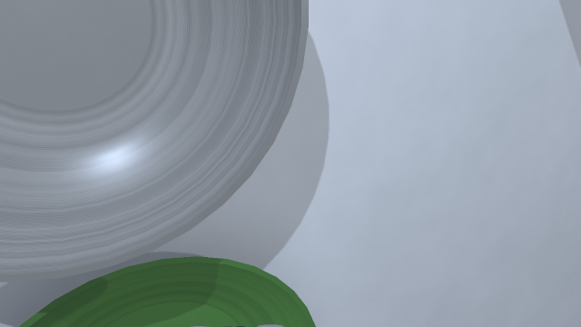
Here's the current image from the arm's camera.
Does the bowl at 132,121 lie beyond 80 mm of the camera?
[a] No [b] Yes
b
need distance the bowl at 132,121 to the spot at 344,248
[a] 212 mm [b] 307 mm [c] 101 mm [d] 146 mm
d
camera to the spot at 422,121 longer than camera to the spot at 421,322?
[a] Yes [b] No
b
